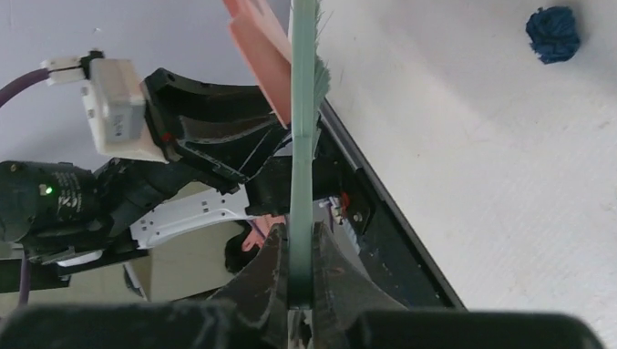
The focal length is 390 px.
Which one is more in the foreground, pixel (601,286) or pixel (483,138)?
pixel (601,286)
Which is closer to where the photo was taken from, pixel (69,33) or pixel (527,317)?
pixel (527,317)
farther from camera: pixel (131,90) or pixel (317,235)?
pixel (131,90)
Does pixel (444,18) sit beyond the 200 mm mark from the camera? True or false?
true
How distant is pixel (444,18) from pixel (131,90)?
around 262 mm
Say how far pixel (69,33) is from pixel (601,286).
around 735 mm
